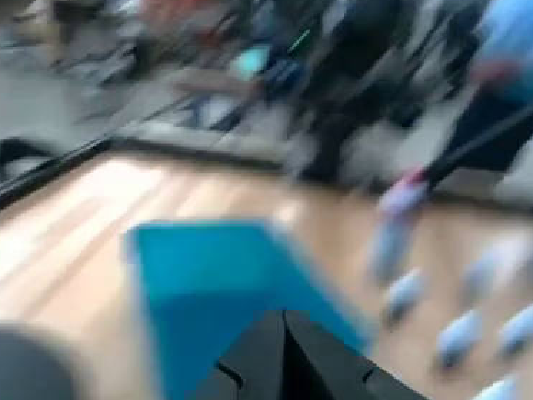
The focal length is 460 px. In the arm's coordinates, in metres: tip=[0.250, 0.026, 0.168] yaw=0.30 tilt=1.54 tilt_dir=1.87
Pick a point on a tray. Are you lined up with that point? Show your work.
Tray: at (199, 276)
Going straight down, the gripper lands: below the image
Error right in the image: about -0.039 m
Error up in the image: about 0.289 m
Image right, in the arm's axes = (cos(yaw), sin(yaw)) = (cos(0.30), sin(0.30)) = (0.955, 0.296)
Image up, in the arm's axes = (-sin(yaw), cos(yaw)) = (-0.296, 0.955)
Move = error right * image right + error up * image up = -0.039 * (0.955, 0.296) + 0.289 * (-0.296, 0.955) = (-0.123, 0.264) m
New position = tip + move = (0.250, 0.026) + (-0.123, 0.264) = (0.127, 0.290) m
Length of the move = sqrt((-0.123)^2 + 0.264^2) = 0.291 m
Lined up (within 0.02 m)? 0.291 >= 0.02, so no
